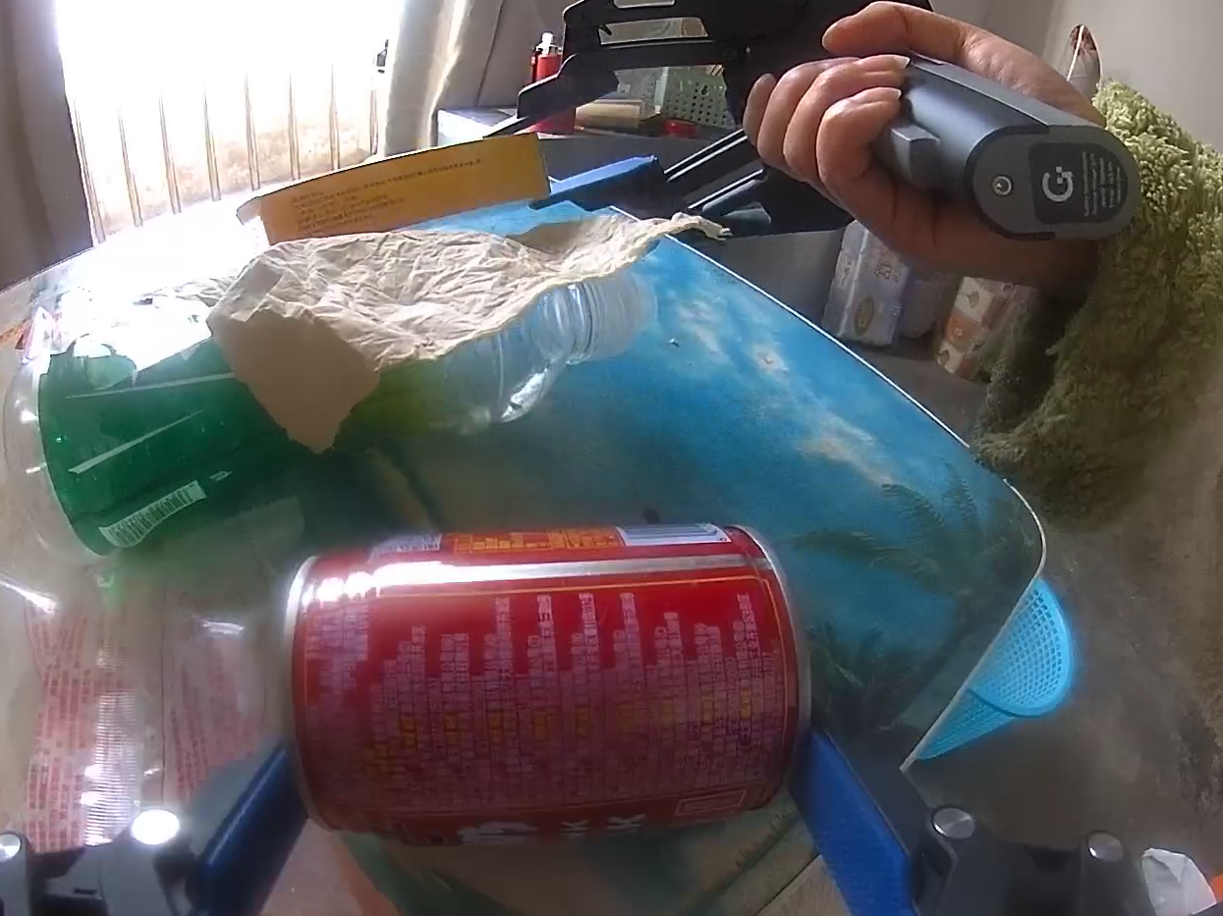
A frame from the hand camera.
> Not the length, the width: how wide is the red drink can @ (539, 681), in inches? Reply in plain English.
2.2 inches wide.
